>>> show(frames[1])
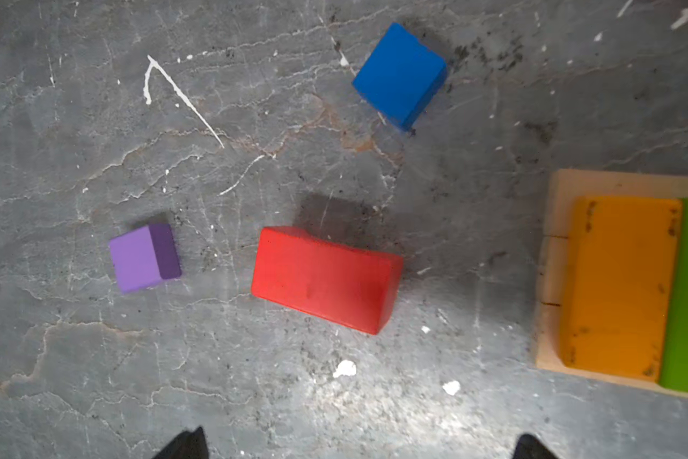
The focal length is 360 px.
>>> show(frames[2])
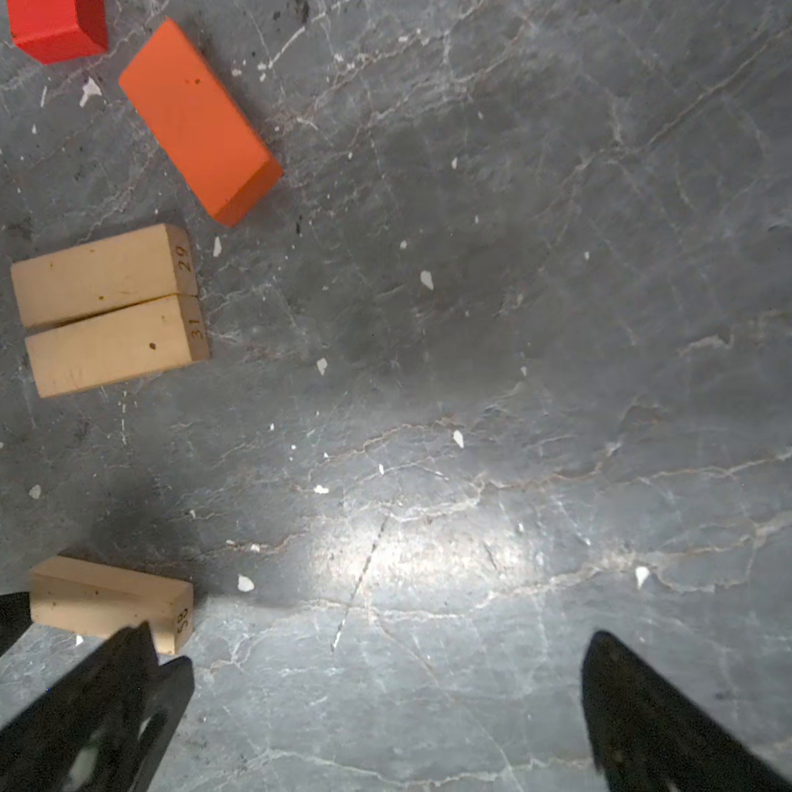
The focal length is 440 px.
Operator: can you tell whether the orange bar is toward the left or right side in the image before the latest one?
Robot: Right.
